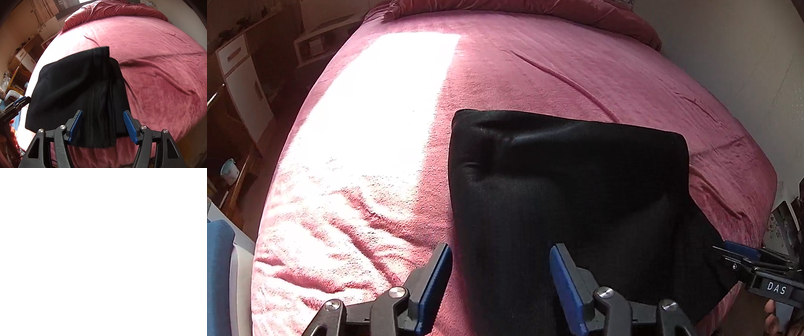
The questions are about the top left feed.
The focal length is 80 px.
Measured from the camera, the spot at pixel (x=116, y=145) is 12.2 cm away.
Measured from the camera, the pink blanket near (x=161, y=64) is 18.2 cm away.
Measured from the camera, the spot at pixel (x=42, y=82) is 19.7 cm away.
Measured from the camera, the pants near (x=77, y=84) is 16.1 cm away.
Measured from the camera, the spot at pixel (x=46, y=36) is 120.8 cm away.
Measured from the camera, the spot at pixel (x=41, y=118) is 15.1 cm away.
